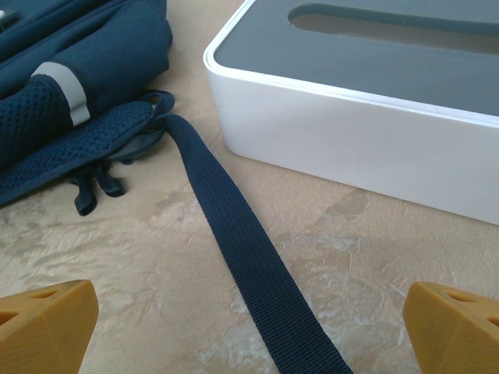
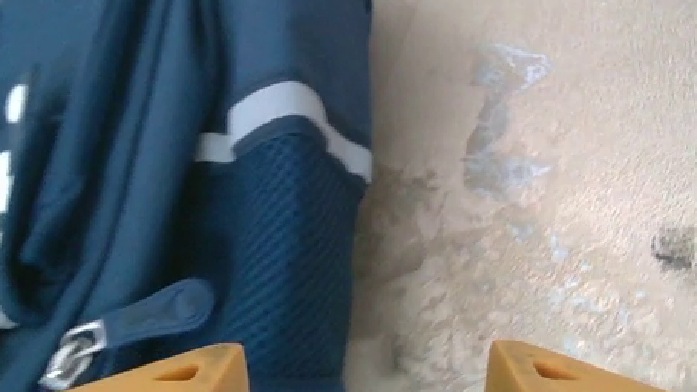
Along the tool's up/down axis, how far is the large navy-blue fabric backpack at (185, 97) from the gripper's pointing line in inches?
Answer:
up by 0.3 inches
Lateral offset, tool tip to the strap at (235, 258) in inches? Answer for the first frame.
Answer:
left by 0.3 inches
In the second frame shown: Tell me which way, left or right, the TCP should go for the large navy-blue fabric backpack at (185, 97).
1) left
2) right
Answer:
1) left
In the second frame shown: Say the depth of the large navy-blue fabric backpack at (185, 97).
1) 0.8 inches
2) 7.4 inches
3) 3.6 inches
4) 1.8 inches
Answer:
2) 7.4 inches
